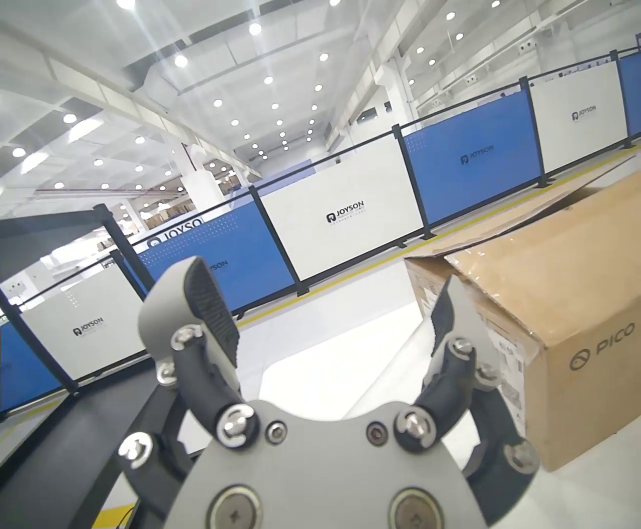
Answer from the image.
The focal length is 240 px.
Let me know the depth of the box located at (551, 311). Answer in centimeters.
16.8 cm
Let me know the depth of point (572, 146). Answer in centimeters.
241.1 cm
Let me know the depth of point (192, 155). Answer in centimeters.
455.9 cm
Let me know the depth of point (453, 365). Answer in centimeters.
7.7 cm
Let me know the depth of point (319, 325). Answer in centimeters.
187.3 cm
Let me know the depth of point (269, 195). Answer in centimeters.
231.5 cm
